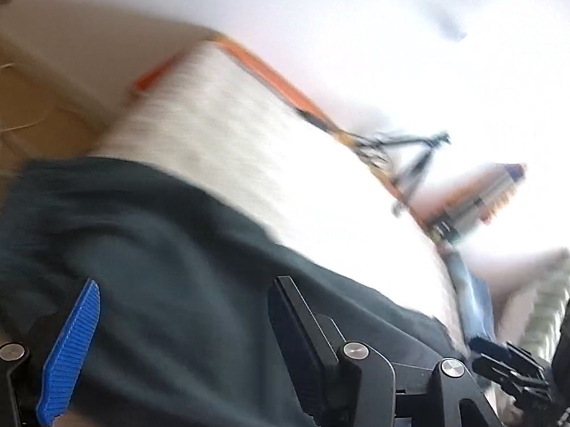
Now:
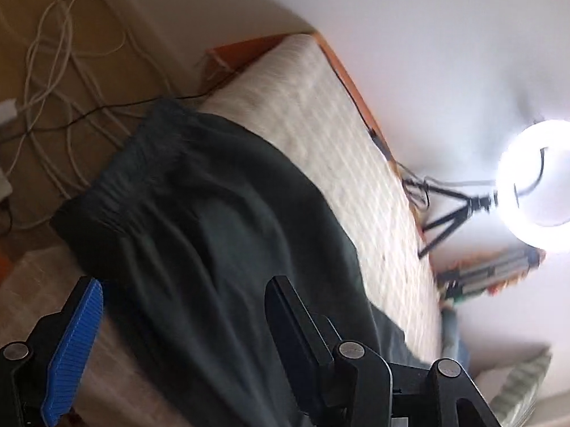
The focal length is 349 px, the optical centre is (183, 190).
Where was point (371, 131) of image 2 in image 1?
[301, 112]
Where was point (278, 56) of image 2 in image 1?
[172, 74]
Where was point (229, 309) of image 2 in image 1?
[130, 335]
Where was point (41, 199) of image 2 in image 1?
hidden
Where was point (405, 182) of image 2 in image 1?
[357, 147]
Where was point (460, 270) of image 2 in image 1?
[447, 210]
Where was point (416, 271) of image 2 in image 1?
[394, 230]
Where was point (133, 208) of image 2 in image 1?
[15, 267]
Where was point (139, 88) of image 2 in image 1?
[76, 143]
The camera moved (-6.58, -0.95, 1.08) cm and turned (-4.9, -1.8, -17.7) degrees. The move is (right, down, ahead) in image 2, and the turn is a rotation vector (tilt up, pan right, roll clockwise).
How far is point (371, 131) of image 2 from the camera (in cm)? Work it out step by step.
Match in image 1: (301, 112)
Lens distortion: too large to triangulate
Depth ≈ 51.1 cm
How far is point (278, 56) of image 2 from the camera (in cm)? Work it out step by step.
Match in image 1: (172, 74)
Lens distortion: too large to triangulate
Depth ≈ 39.8 cm
